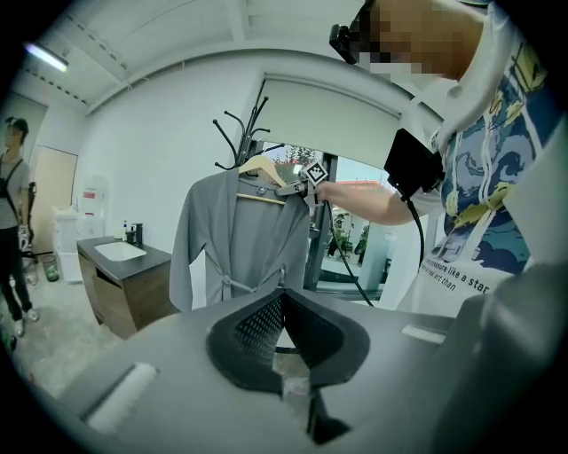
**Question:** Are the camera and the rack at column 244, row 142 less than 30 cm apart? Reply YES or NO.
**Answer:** NO

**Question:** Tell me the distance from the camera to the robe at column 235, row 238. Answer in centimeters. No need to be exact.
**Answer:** 47 cm

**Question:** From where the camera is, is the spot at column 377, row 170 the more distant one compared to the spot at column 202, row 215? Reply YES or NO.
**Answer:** YES

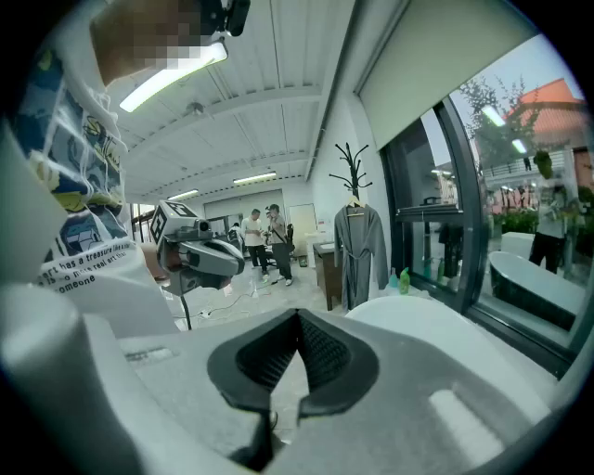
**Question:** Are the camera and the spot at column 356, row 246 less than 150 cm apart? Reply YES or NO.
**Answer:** YES

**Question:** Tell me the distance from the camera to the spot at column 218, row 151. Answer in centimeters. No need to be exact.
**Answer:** 243 cm

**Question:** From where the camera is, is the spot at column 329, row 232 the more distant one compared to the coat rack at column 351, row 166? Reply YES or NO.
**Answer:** YES

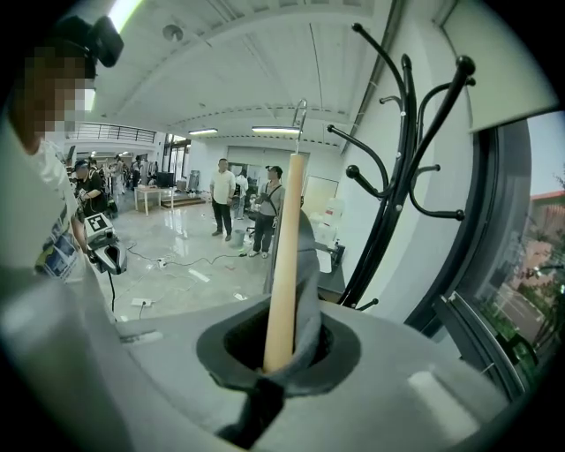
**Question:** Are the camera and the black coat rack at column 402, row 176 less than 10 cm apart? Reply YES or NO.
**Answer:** NO

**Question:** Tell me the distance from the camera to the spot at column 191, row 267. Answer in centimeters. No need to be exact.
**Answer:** 162 cm

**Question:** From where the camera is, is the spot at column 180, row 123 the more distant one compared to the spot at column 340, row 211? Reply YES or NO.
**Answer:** YES

